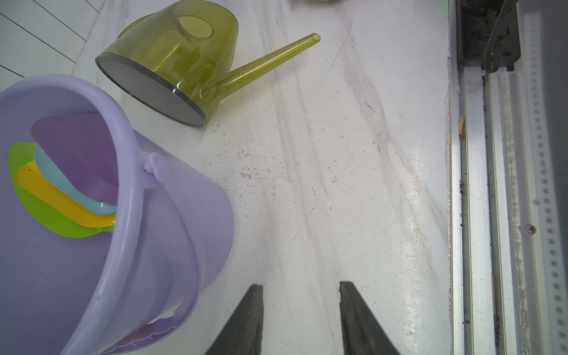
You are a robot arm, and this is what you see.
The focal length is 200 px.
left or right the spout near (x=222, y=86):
left
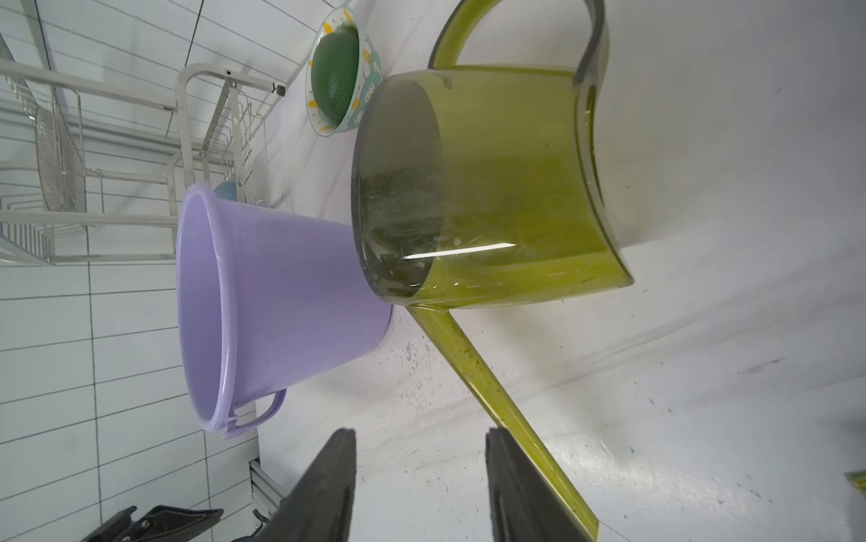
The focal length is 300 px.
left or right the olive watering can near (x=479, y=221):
right
